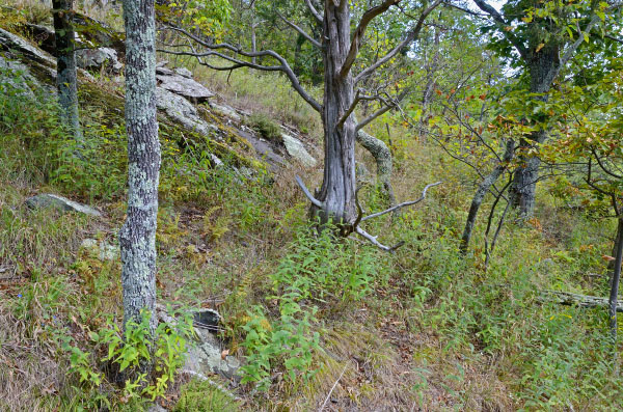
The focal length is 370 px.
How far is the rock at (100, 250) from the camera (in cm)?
374.6
